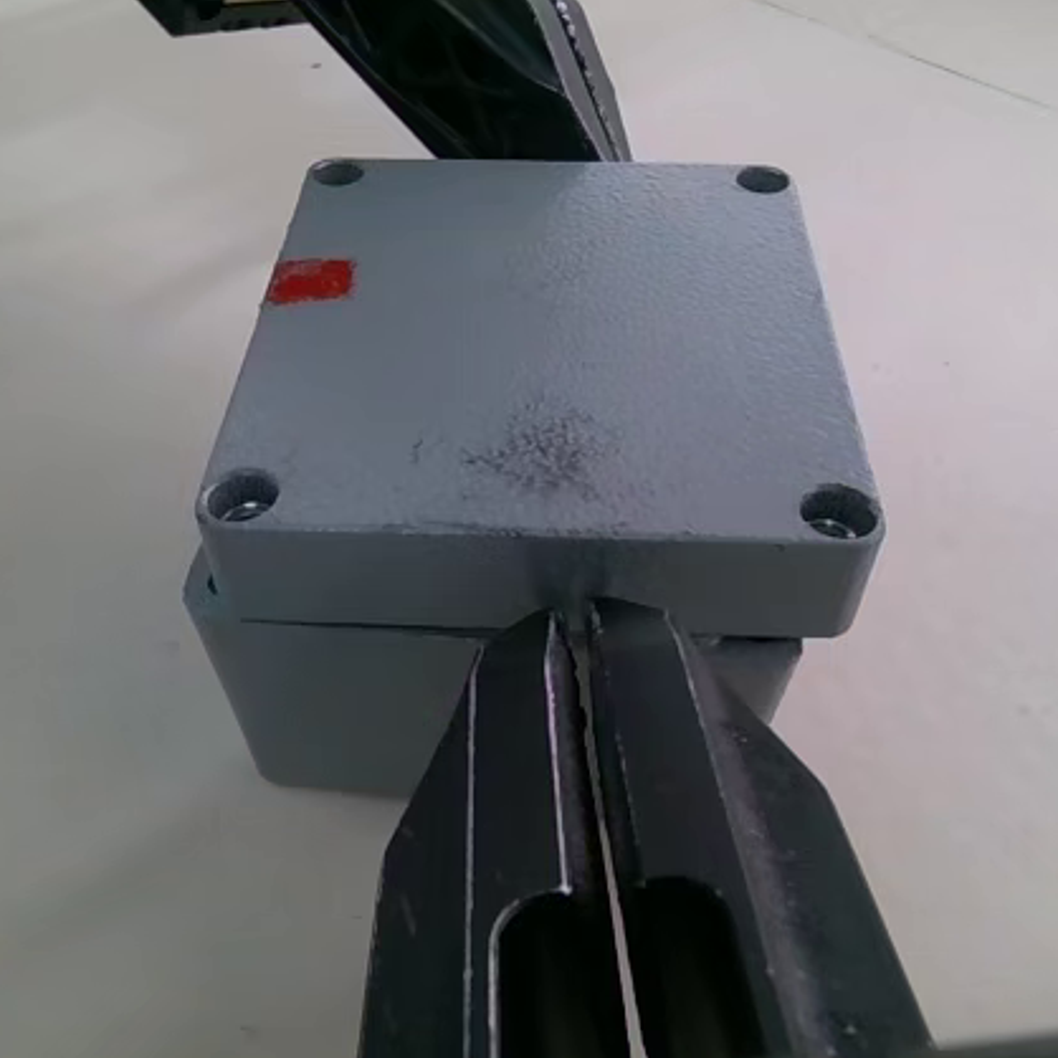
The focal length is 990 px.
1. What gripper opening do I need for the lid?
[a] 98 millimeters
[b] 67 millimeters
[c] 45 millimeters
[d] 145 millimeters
[b] 67 millimeters
